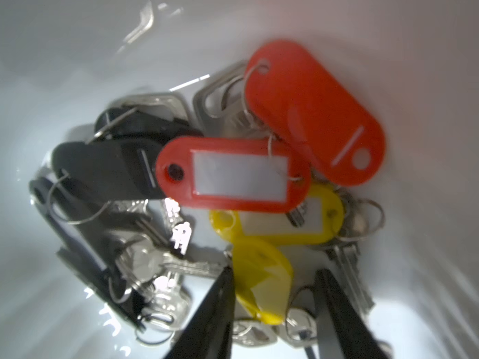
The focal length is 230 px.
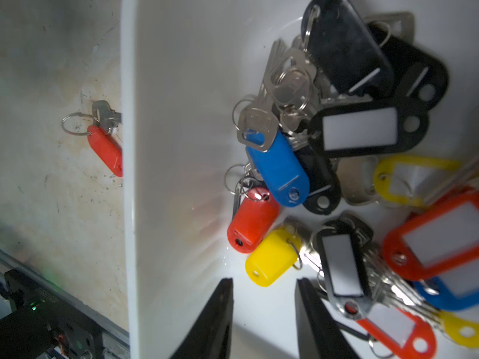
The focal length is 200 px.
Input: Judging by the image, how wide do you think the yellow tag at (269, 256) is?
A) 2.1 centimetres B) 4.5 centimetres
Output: A
